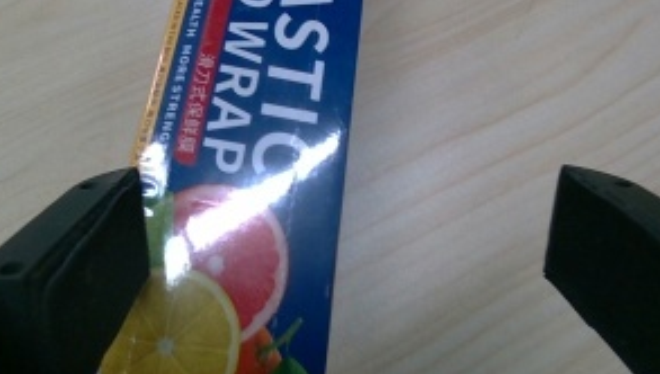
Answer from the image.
Is the surface at (320, 285) nearer the camera than the surface at (514, 172) is? Yes or no? -> yes
What is the depth value of the surface at (77, 239), in centimeters? Roughly is fine. -> about 7 centimeters
Which one is less deep in the scene, the surface at (343, 113) or the surface at (480, 203)? -> the surface at (343, 113)
Determine whether the surface at (602, 197) is located at a distance greater than 3.4 centimeters from the camera. Yes or no? -> yes
Calculate the distance from the surface at (320, 285) to the surface at (514, 172). (Unit: centimeters) Roughly is fine. -> about 10 centimeters
Depth to the surface at (57, 156), please. (Unit: centimeters) Roughly is fine. -> about 15 centimeters
